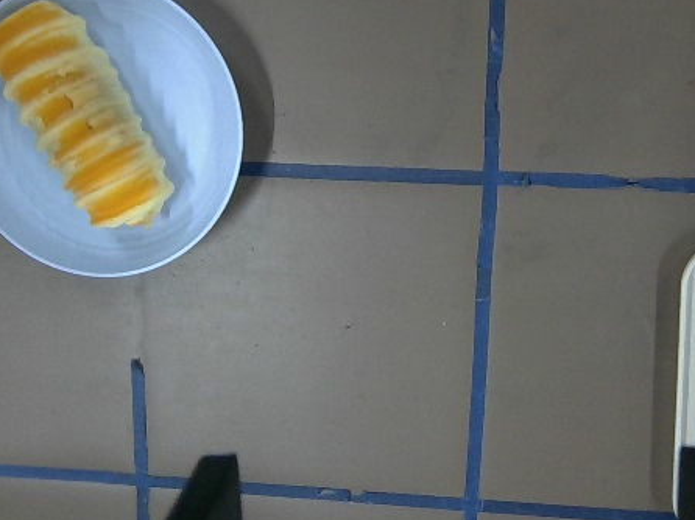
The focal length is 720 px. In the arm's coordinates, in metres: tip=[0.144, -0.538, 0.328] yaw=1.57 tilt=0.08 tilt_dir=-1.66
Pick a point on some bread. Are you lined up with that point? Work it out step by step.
Bread: at (63, 81)
Where the gripper would land: (458, 238)
Error right in the image: about -0.244 m
Error up in the image: about 0.109 m
Image right, in the arm's axes = (cos(yaw), sin(yaw)) = (cos(1.57), sin(1.57)) = (0.001, 1.000)
Image up, in the arm's axes = (-sin(yaw), cos(yaw)) = (-1.000, 0.001)
Move = error right * image right + error up * image up = -0.244 * (0.001, 1.000) + 0.109 * (-1.000, 0.001) = (-0.109, -0.244) m
Goal = tip + move = (0.144, -0.538) + (-0.109, -0.244) = (0.035, -0.782) m
Length of the move = sqrt((-0.109)^2 + (-0.244)^2) = 0.267 m
Lined up (within 0.02 m)? 0.267 >= 0.02, so no
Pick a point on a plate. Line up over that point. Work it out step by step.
Plate: at (176, 80)
Where the gripper would land: (458, 238)
Error right in the image: about -0.187 m
Error up in the image: about 0.111 m
Image right, in the arm's axes = (cos(yaw), sin(yaw)) = (cos(1.57), sin(1.57)) = (0.001, 1.000)
Image up, in the arm's axes = (-sin(yaw), cos(yaw)) = (-1.000, 0.001)
Move = error right * image right + error up * image up = -0.187 * (0.001, 1.000) + 0.111 * (-1.000, 0.001) = (-0.111, -0.187) m
Goal = tip + move = (0.144, -0.538) + (-0.111, -0.187) = (0.033, -0.725) m
Length of the move = sqrt((-0.111)^2 + (-0.187)^2) = 0.217 m
Already lined up (within 0.02 m)? 0.217 >= 0.02, so no
